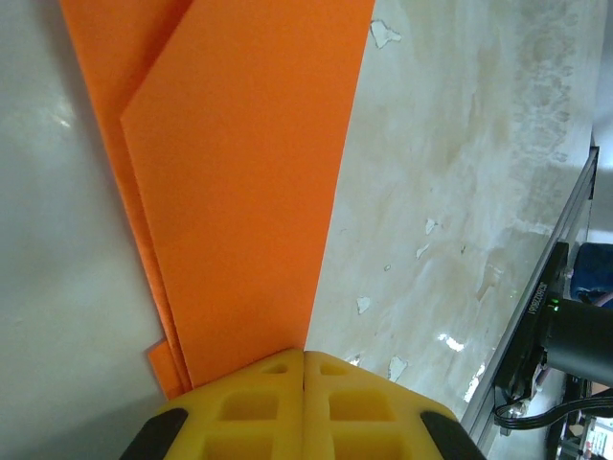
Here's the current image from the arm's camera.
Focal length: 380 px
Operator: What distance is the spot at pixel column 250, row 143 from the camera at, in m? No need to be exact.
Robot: 0.07 m
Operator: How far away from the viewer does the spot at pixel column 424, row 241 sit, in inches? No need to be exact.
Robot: 6 in
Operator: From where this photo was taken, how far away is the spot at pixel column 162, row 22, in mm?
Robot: 55 mm
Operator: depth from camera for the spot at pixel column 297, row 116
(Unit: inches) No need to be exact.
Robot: 3 in
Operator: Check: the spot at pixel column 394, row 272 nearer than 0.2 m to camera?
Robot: Yes
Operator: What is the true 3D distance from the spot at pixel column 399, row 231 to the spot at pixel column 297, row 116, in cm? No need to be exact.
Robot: 7 cm
